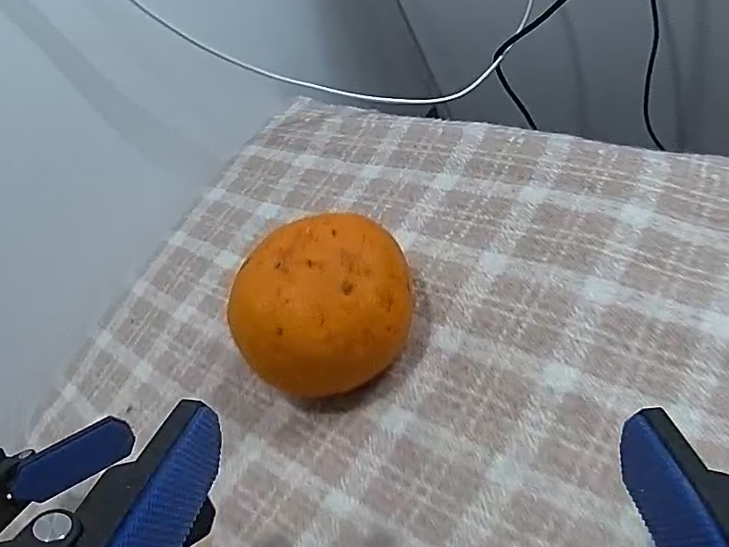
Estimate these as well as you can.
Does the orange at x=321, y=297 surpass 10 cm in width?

No

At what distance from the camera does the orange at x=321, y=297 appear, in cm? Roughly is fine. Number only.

19

